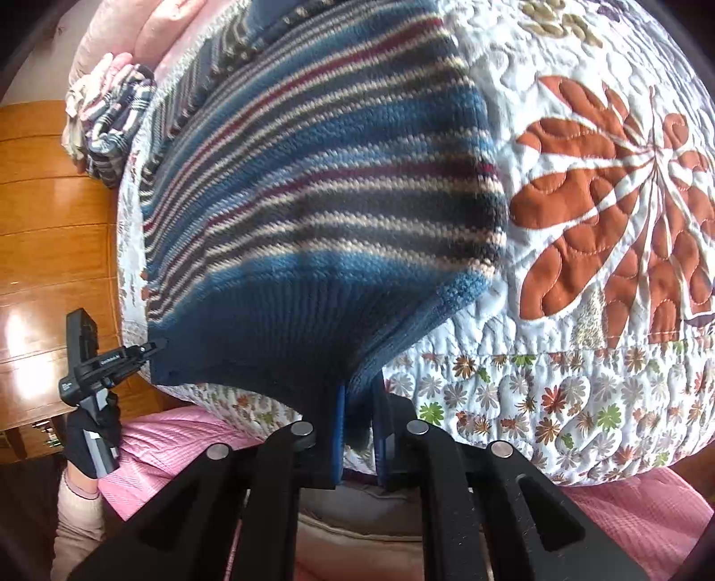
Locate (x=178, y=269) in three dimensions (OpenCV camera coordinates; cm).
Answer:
(-22.9, -4.5, 29.5)

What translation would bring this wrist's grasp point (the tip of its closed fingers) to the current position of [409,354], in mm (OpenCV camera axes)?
(28, -8, 25)

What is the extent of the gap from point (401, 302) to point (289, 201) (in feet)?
0.37

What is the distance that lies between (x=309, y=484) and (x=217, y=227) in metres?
0.25

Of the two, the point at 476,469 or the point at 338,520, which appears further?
the point at 338,520

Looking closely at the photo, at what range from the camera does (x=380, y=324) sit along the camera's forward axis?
0.15 meters

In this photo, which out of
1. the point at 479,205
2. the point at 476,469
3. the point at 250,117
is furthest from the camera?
the point at 250,117

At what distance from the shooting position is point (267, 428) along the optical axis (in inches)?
8.43

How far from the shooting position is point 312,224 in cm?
17.3

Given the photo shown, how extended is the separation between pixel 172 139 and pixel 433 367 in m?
0.45

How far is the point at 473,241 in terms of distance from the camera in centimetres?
12.4

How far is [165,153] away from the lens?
0.30m

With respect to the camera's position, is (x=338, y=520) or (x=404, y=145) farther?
(x=338, y=520)

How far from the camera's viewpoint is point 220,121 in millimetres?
227

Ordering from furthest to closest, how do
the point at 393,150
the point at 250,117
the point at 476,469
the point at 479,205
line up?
the point at 250,117 > the point at 393,150 > the point at 479,205 > the point at 476,469

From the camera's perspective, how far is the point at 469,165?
117 mm

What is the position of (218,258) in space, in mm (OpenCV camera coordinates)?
(-134, -44, 237)

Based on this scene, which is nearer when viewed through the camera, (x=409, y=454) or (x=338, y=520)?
(x=409, y=454)

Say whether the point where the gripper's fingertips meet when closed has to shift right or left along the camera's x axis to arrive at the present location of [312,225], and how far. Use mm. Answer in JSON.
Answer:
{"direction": "left", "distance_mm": 31}

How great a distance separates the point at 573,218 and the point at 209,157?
0.33m

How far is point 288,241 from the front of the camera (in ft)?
0.61

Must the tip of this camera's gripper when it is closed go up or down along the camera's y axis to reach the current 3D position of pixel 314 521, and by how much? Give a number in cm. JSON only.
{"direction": "down", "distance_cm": 18.7}

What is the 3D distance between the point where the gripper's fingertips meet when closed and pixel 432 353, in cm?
4.4

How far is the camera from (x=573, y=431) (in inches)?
3.73

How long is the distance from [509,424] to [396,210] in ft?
0.43

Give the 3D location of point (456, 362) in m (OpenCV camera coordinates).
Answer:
(0.052, 0.031, 0.138)

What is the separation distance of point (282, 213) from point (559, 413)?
21.6 centimetres
